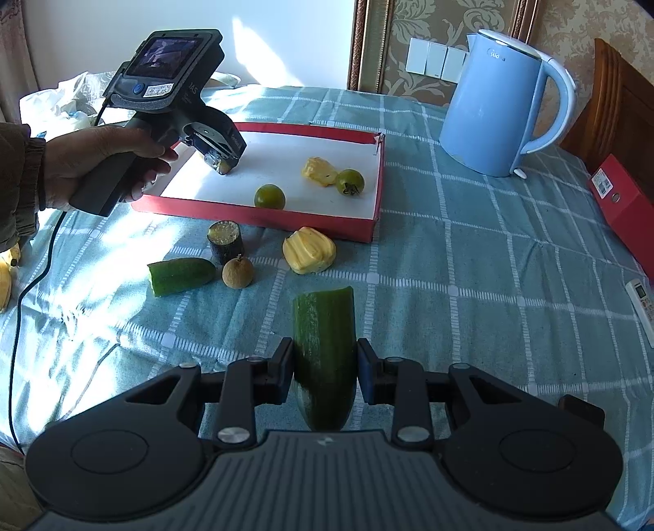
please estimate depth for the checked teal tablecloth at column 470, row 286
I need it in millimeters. about 307 mm
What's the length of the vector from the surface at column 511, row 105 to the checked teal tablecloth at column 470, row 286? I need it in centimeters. about 29.0 cm
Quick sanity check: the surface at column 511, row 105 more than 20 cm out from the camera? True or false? true
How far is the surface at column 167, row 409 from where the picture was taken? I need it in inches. about 2.4 in
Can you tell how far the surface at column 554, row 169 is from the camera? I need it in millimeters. about 486 mm
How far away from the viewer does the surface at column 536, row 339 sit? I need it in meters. about 0.270 m
